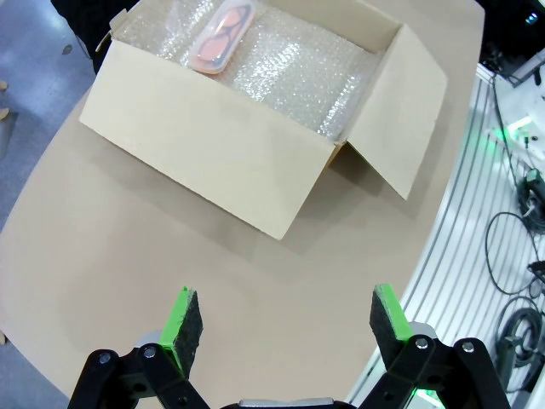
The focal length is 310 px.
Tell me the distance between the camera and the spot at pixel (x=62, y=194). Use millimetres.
approx. 396 millimeters
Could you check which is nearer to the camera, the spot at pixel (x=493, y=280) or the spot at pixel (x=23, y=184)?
the spot at pixel (x=493, y=280)
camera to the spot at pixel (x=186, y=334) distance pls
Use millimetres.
approx. 116 millimeters
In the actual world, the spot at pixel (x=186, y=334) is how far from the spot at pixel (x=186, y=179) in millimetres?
approx. 268 millimeters
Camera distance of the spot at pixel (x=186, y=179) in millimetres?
approx. 361 millimeters
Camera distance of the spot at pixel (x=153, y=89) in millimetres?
approx. 349 millimeters
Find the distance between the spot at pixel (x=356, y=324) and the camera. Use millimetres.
approx. 393 millimeters
